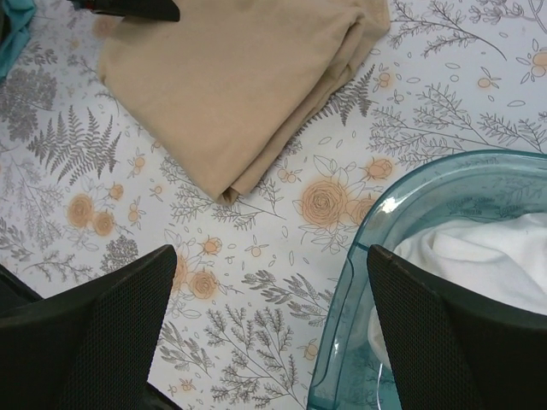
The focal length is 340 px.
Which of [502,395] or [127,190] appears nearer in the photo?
[502,395]

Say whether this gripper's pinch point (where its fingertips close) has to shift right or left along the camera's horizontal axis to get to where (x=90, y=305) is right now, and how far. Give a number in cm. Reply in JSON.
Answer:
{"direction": "left", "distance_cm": 4.4}

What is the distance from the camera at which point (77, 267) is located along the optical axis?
385 mm

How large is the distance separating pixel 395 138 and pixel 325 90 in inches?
2.90

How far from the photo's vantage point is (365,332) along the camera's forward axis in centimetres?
25.0

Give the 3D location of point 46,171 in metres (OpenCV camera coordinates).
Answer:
(-0.289, -0.048, 0.423)

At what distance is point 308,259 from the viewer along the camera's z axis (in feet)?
0.977

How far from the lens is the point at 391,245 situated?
22.7cm

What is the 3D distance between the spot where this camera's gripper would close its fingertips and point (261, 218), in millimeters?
169

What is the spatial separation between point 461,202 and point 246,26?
0.829 ft

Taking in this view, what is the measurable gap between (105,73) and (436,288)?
396 millimetres

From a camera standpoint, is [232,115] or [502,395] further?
[232,115]

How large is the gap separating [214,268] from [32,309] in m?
0.252

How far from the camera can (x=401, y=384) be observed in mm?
109

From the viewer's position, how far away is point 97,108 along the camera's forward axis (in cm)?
40.7

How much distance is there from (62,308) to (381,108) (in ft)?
0.927

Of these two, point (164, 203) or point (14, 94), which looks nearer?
point (164, 203)

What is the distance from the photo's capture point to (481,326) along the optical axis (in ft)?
0.219

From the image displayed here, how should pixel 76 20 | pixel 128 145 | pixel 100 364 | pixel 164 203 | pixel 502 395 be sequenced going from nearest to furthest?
pixel 502 395 < pixel 100 364 < pixel 164 203 < pixel 128 145 < pixel 76 20

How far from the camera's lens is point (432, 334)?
0.286 ft

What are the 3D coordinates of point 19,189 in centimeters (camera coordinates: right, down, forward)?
(-33.4, -2.6, 43.6)

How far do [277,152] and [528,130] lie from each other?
7.81 inches

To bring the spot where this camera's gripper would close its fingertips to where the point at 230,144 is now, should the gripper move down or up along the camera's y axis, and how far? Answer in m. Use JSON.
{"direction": "up", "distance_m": 0.076}

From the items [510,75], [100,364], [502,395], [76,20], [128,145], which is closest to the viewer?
[502,395]

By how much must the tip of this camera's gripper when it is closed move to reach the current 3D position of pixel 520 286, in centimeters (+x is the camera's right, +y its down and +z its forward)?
(14.1, 2.5, 3.8)

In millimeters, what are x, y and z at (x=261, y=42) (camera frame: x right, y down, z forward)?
(-12, -155, 310)

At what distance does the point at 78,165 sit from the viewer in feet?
1.332
